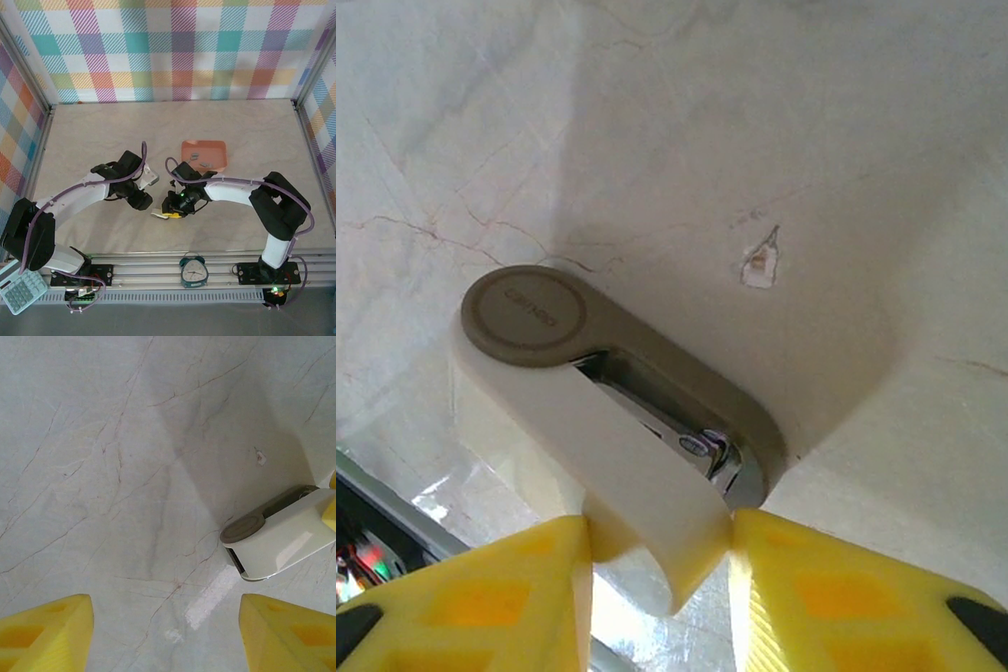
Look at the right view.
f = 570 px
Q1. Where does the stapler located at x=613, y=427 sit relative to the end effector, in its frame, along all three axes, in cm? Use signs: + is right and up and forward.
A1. [-0.7, 1.7, 0.9]

